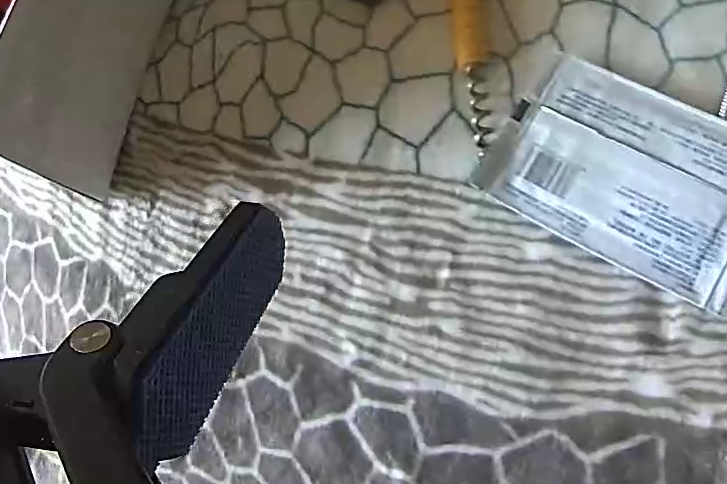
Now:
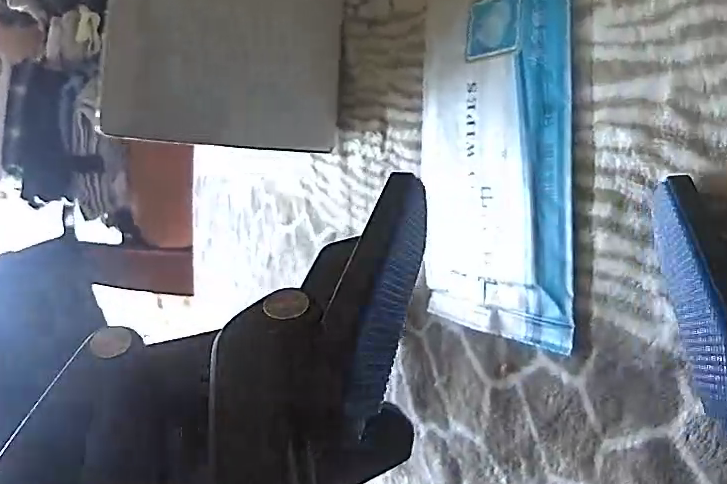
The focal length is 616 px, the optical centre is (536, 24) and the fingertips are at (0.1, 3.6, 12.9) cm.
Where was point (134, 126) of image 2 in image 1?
out of view
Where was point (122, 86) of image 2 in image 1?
out of view
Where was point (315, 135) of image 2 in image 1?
[94, 185]
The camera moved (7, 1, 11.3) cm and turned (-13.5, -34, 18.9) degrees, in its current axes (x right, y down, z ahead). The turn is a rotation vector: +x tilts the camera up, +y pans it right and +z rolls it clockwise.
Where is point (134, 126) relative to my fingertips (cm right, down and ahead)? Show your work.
In image 1: out of view, so can't triangulate
Depth ≈ 18.8 cm
Right of the camera ≈ -14.7 cm
Down from the camera ≈ 3.7 cm
Offset = (right, down, depth) - fingertips = (-14.7, 3.7, 18.8) - (0.1, 3.6, 12.9) = (-14.8, 0.1, 5.9) cm
Is that point where the fingertips would close? no
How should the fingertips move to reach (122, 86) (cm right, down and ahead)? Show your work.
In image 1: out of view, so can't triangulate
Depth ≈ 18.6 cm
Right of the camera ≈ -15.0 cm
Down from the camera ≈ 2.3 cm
Offset = (right, down, depth) - fingertips = (-15.0, 2.3, 18.6) - (0.1, 3.6, 12.9) = (-15.1, -1.3, 5.7) cm
Is that point where the fingertips would close? no
